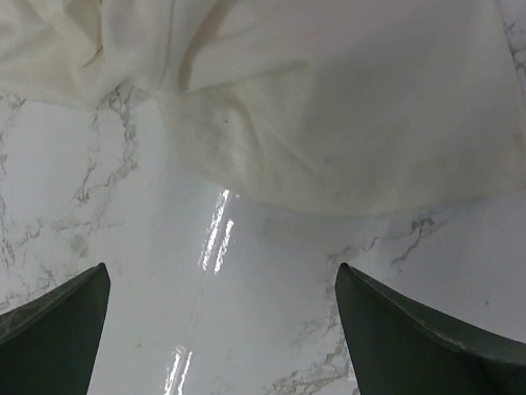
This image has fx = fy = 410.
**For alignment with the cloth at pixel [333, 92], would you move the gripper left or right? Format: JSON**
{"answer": "right"}

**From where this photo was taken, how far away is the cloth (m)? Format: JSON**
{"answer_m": 0.17}

